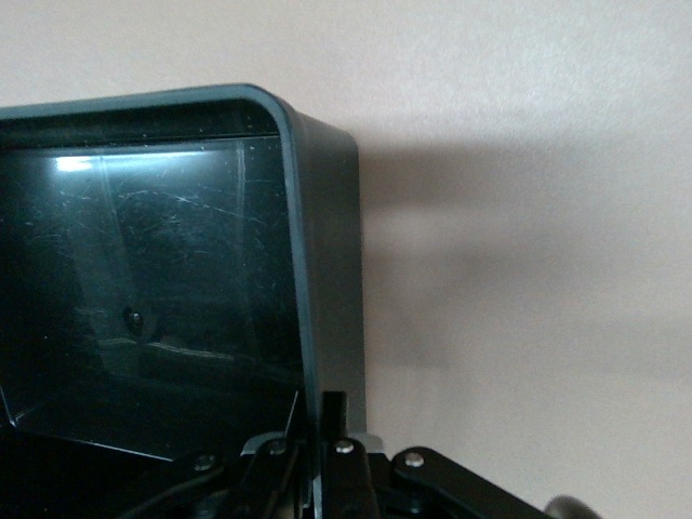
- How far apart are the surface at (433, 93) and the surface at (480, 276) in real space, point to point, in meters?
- 0.092 m or so.
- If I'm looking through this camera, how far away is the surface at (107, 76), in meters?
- 0.236 m.
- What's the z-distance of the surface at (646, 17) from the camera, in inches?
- Approximately 6.5 in.
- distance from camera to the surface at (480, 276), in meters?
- Depth: 0.212 m.
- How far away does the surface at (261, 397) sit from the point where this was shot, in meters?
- About 0.266 m from the camera.
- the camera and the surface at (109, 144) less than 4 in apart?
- no
